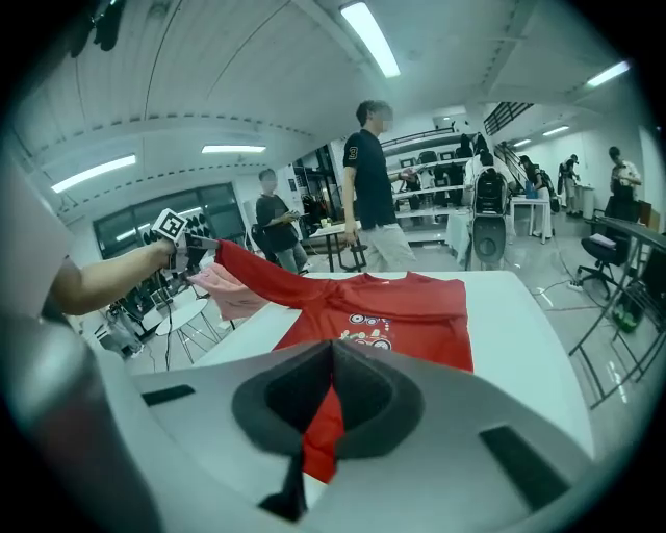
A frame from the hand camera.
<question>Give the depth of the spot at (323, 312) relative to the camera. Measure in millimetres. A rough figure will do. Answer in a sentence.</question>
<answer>The z-distance from the camera to the spot at (323, 312) is 415 mm.</answer>
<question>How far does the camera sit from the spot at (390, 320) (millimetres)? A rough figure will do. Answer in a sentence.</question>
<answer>The camera depth at the spot at (390, 320) is 328 mm.</answer>
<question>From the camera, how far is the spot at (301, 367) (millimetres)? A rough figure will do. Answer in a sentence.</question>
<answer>The camera sees the spot at (301, 367) at a depth of 84 mm.</answer>
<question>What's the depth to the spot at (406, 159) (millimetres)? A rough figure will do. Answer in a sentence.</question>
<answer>The spot at (406, 159) sits 2303 mm from the camera.</answer>
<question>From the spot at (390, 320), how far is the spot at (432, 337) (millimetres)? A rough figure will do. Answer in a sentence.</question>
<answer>distance from the spot at (390, 320) to the spot at (432, 337) is roughly 97 mm</answer>
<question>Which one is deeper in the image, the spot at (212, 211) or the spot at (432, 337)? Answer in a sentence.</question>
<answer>Measured from the camera, the farther of the spot at (432, 337) and the spot at (212, 211) is the spot at (212, 211).</answer>
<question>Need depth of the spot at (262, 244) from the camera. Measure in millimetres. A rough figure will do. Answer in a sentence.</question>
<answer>The camera is separated from the spot at (262, 244) by 2370 mm.</answer>
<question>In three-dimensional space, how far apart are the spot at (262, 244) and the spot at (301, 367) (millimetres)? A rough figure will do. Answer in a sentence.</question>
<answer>The 3D distance between the spot at (262, 244) and the spot at (301, 367) comes to 2553 mm.</answer>
